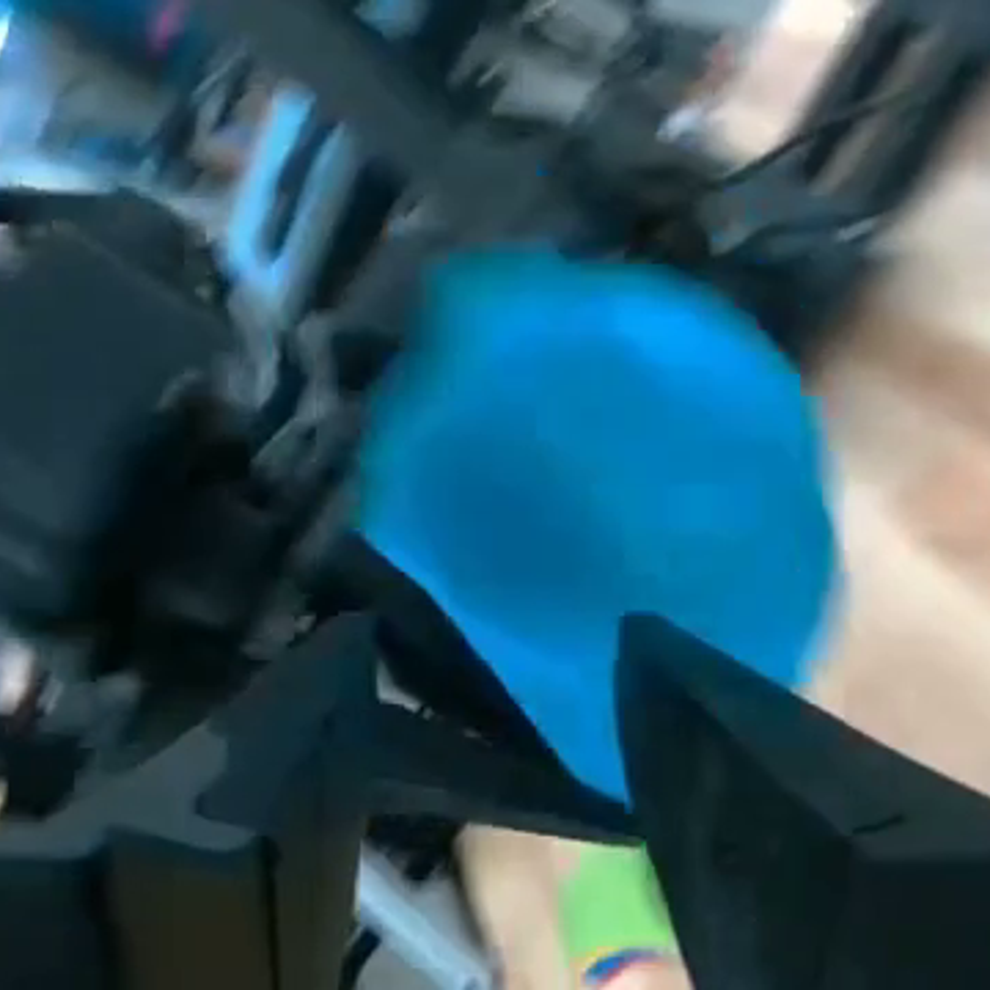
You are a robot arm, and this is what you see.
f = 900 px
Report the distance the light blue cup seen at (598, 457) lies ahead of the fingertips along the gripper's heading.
28 mm
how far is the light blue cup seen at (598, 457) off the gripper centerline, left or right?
Right: 15 mm
